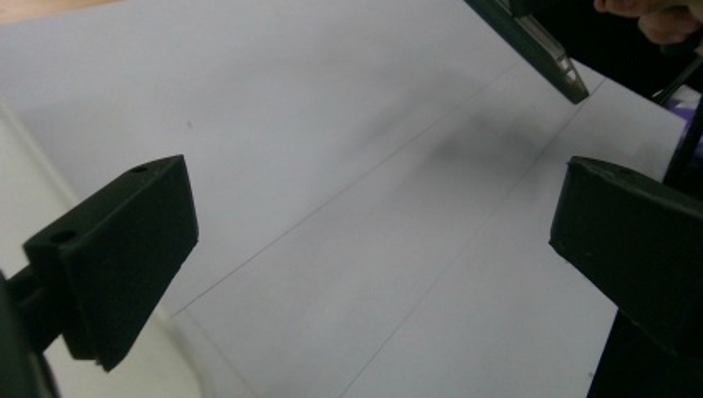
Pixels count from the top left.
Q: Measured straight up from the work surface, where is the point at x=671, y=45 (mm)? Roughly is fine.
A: 115
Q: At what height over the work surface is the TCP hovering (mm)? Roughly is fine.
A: 129
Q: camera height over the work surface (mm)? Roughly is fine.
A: 210
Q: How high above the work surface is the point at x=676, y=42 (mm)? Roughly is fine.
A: 118
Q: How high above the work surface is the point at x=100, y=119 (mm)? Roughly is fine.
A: 0
